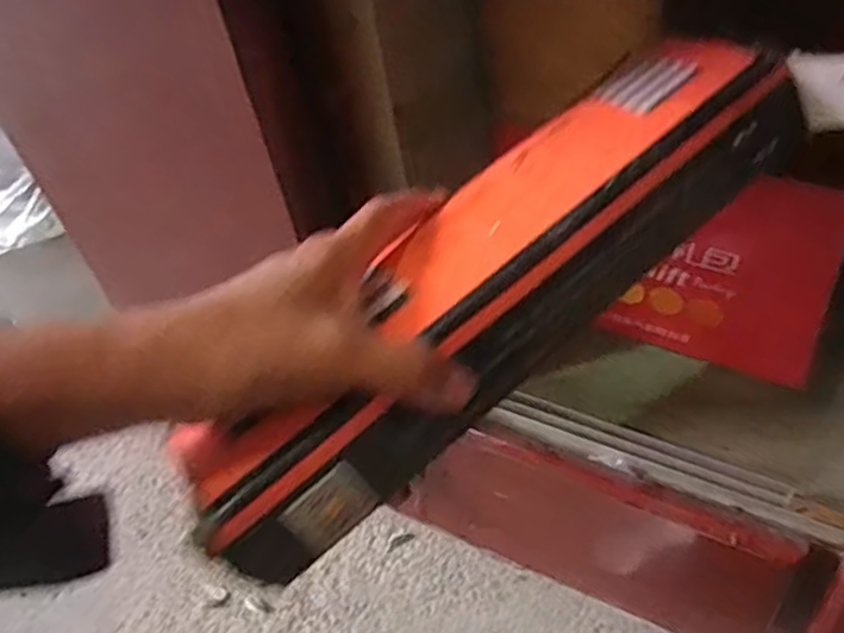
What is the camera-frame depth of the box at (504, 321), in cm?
30.4
